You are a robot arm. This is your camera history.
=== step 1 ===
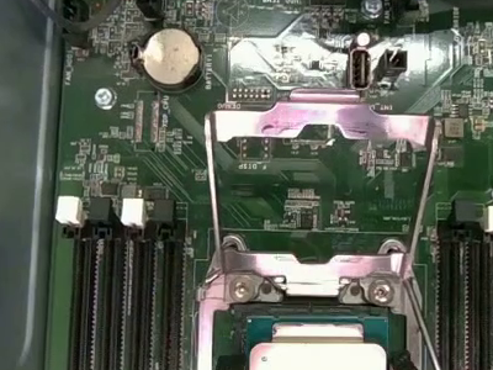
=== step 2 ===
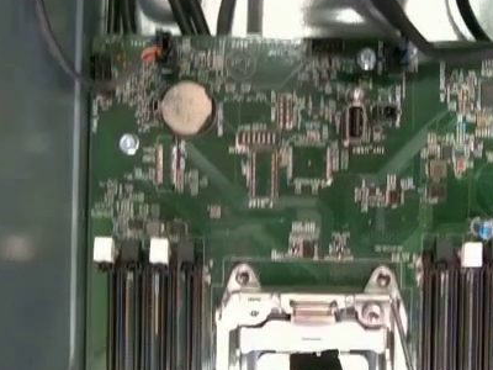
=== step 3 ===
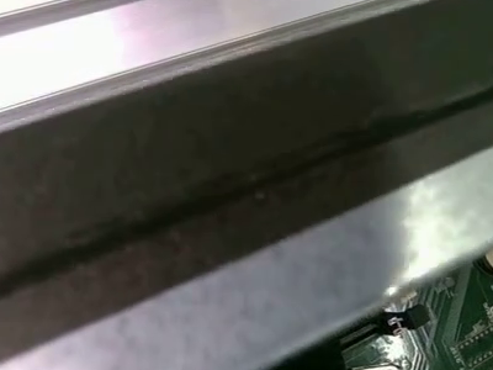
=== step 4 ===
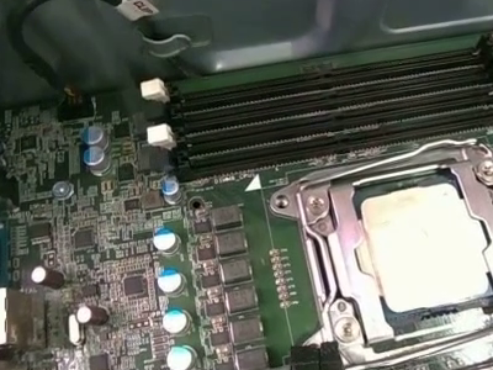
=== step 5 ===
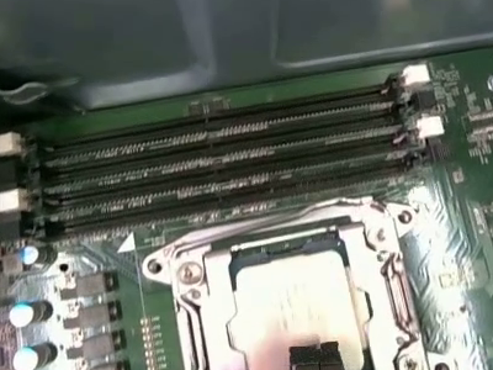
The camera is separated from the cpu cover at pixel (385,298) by 171 mm.
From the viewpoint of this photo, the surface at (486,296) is 176 mm away.
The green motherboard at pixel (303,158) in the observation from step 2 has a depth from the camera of 194 mm.
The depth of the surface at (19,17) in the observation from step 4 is 157 mm.
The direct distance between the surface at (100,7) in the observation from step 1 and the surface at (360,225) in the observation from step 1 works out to 121 mm.
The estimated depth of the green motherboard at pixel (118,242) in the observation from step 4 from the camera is 187 mm.
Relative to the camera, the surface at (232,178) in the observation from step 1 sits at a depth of 172 mm.
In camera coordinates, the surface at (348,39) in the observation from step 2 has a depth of 191 mm.
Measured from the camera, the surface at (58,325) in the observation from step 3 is 28 mm away.
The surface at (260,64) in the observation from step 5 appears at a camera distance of 180 mm.
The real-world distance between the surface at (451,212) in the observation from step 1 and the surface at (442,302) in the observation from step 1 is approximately 33 mm.
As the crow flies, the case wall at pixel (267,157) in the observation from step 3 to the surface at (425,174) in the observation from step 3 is 11 mm.
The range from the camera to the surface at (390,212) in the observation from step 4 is 178 mm.
